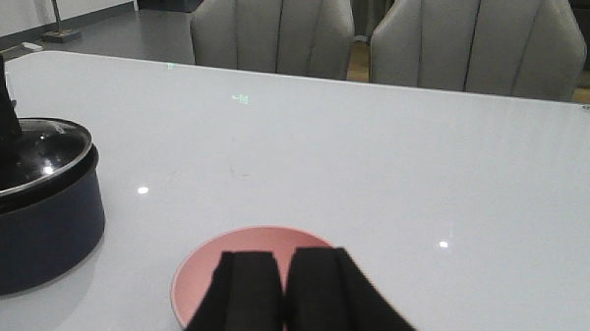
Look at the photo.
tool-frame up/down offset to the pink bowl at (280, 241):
14.1 cm down
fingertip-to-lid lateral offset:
20.8 cm to the left
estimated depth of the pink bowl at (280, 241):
40.7 cm
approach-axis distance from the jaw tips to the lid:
32.2 cm
